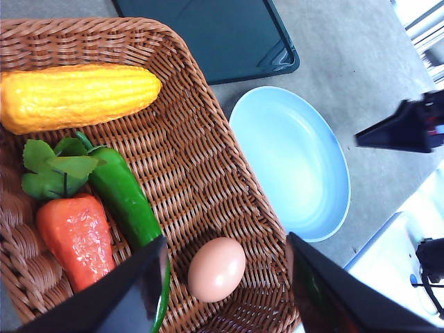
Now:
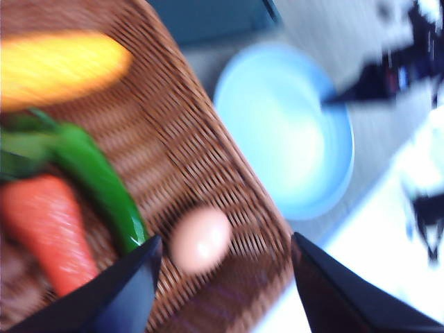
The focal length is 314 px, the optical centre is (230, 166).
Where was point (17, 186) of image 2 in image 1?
[58, 203]
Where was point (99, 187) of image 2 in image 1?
[128, 209]
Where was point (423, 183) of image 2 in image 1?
[428, 227]
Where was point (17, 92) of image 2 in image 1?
[66, 116]
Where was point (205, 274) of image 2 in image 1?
[216, 304]
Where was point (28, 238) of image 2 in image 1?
[62, 252]
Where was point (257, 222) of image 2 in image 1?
[269, 254]
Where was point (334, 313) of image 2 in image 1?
on the gripper
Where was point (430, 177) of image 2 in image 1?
[437, 225]
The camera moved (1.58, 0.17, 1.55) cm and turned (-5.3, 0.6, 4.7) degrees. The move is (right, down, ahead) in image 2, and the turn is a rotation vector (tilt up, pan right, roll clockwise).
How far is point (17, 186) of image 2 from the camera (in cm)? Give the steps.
In image 1: (58, 203)
Lens distortion: small
Corrected for the turn = (58, 203) rotated by (5.3, -0.6, -4.7) degrees = (58, 188)
Shift in x = 58 - 17 = 41 px
Pixels from centre = 58 - 230 = -172 px
Depth = (focal length * move right - pixels from centre * move ahead) / shift = (314 * 1.58 - (-172) * 1.55) / 41 = (496.12 - (-266.6)) / 41 = 762.72 / 41 = 18.6 cm
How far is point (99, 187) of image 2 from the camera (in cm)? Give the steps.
In image 1: (128, 209)
Lens distortion: small
Corrected for the turn = (128, 209) rotated by (5.3, -0.6, -4.7) degrees = (128, 188)
Shift in x = 128 - 99 = 29 px
Pixels from centre = 128 - 230 = -102 px
Depth = (focal length * move right - pixels from centre * move ahead) / shift = (314 * 1.58 - (-102) * 1.55) / 29 = (496.12 - (-158.1)) / 29 = 654.22 / 29 = 22.6 cm
